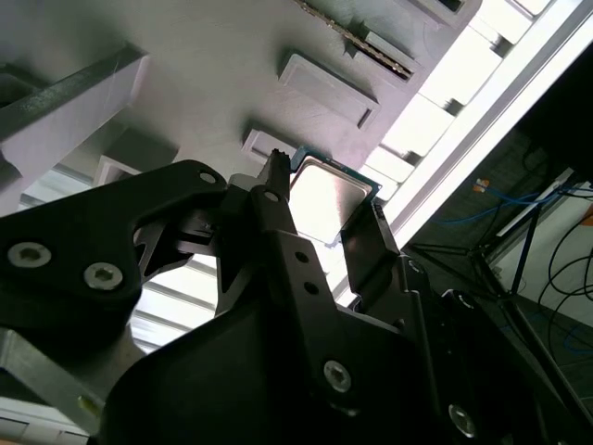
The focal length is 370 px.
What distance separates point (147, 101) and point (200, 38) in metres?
0.05

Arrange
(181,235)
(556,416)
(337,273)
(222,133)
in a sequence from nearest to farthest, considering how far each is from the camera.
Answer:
(556,416), (181,235), (222,133), (337,273)

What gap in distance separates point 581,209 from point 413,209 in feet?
3.83

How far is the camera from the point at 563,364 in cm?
168.1

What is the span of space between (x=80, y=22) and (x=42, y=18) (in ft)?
0.06

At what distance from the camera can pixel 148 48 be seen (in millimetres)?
199

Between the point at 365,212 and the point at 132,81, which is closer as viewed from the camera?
the point at 365,212

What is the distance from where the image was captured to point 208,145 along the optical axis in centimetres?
23.1

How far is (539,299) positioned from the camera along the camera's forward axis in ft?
4.50

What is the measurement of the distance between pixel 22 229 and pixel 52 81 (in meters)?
0.18

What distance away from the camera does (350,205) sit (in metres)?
0.16

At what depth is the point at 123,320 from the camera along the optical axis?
0.223 ft

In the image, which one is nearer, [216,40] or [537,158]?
[216,40]

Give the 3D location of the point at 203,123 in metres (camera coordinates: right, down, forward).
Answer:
(-0.056, -0.058, 0.223)

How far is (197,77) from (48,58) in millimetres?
82

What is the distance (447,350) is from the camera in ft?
0.28

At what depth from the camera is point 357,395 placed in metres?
0.06

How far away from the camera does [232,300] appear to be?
10.1cm

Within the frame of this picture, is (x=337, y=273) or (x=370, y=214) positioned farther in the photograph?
(x=337, y=273)

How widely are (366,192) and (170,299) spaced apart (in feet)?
0.77

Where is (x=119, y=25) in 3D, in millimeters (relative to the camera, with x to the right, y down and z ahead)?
(-93, -102, 192)

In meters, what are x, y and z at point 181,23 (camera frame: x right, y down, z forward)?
(-0.060, -0.103, 0.192)

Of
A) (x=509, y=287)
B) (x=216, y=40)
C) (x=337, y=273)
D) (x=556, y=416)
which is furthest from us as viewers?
(x=509, y=287)
